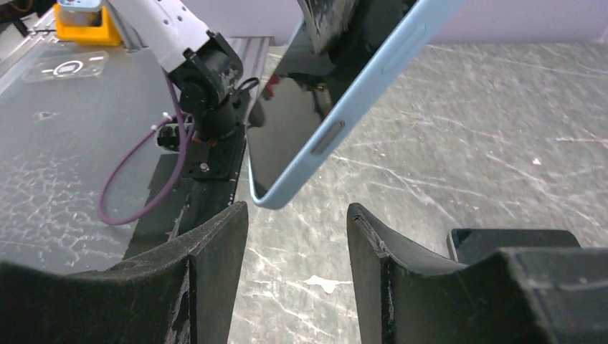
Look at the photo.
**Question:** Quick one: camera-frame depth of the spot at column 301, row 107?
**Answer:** About 13.1 centimetres.

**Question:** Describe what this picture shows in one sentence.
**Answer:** Two black gripper fingers point toward a light-blue-edged device with a dark face, with a white and black robot arm and a purple cable behind it, above a grey speckled surface.

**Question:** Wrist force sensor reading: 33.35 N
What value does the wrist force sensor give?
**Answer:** The wrist force sensor reads 33.35 N.

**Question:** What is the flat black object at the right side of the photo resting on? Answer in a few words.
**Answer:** The grey speckled surface

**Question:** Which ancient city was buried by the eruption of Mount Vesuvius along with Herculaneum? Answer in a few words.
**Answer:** Pompeii

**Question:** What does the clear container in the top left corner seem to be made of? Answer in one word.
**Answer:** Plastic

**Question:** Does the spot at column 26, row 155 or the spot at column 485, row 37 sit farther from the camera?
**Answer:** The spot at column 485, row 37.

